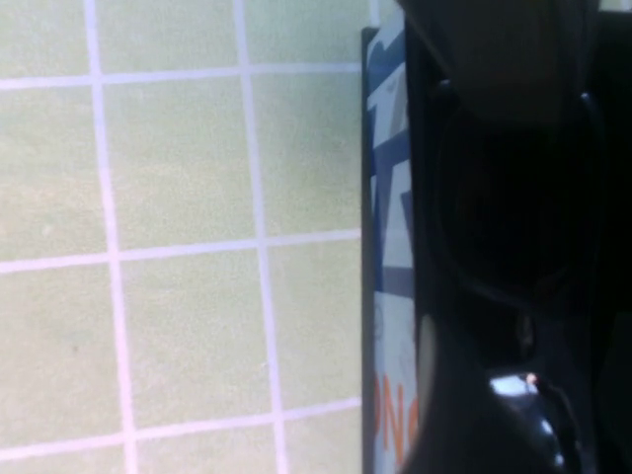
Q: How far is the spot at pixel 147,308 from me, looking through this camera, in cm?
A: 16.3 centimetres.
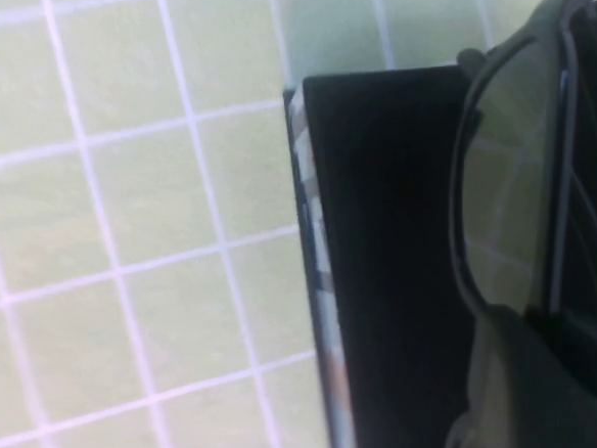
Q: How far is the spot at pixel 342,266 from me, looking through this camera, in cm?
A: 20.0 centimetres.
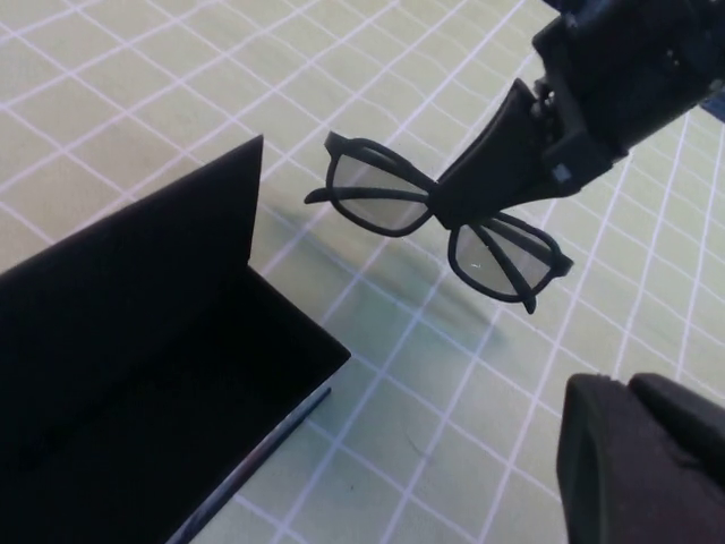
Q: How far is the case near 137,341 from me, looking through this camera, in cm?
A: 27.0 centimetres.
